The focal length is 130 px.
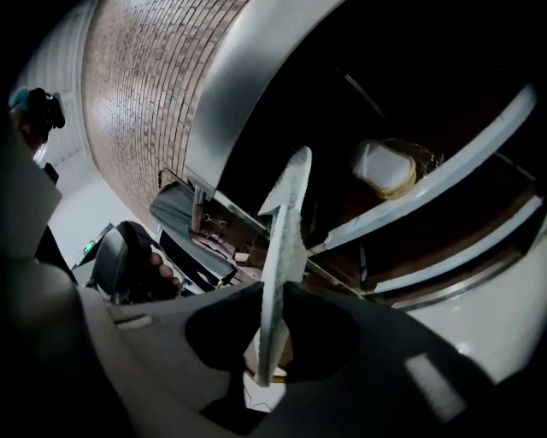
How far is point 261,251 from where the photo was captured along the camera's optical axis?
0.995ft

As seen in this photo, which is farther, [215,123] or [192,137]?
[192,137]

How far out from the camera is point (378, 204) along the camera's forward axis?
0.191 m

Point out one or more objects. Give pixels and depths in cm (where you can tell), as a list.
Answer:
- slipper [284, 223]
- shelf [444, 184]
- pale container [385, 167]: 17.8 cm

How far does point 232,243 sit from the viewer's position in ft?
1.356

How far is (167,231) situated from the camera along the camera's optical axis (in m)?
0.508

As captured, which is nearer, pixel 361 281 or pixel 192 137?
pixel 192 137

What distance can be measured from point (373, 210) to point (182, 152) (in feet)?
3.519

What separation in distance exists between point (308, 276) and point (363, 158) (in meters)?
0.346

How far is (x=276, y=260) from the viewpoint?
100 mm

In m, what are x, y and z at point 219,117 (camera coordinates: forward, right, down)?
(0.130, -0.069, -0.126)

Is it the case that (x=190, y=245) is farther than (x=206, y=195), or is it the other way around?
(x=190, y=245)

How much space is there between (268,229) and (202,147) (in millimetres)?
179

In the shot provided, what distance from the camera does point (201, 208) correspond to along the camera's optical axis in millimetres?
290

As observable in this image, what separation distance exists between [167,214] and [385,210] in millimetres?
796

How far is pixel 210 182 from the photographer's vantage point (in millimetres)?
211

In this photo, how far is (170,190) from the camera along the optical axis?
0.624 m

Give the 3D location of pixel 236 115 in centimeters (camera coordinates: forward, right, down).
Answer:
(12.5, -4.5, -12.1)
